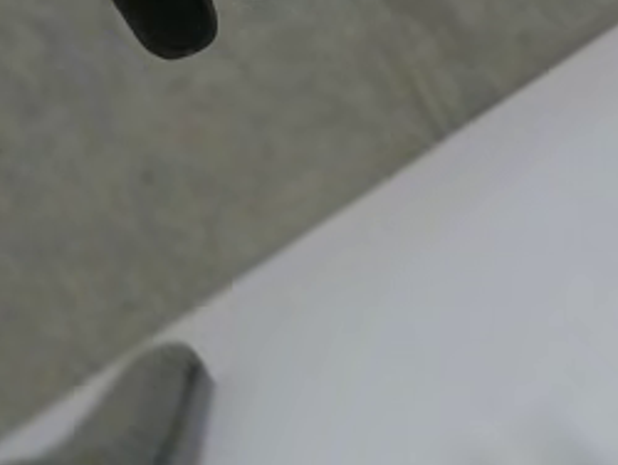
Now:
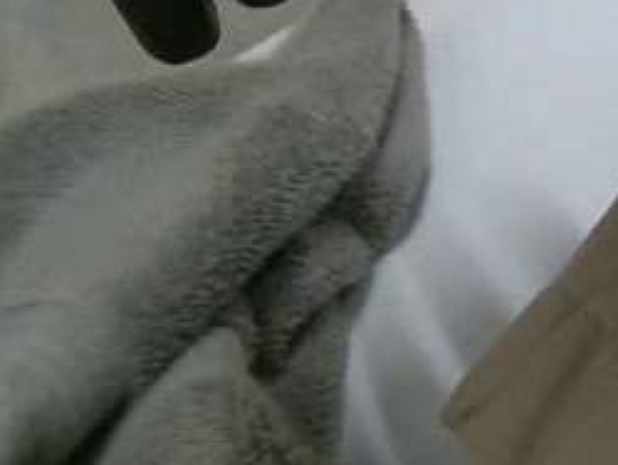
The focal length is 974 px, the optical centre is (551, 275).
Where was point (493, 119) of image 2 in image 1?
out of view
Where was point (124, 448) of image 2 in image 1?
out of view
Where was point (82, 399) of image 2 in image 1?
out of view
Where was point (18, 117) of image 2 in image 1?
out of view
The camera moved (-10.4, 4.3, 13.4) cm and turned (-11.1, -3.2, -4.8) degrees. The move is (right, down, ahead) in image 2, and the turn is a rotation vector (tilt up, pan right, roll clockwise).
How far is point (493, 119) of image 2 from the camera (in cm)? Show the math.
In image 1: out of view, so can't triangulate
Estimated depth ≈ 33.8 cm
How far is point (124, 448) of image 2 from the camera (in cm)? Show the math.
In image 1: out of view, so can't triangulate
Estimated depth ≈ 19.0 cm
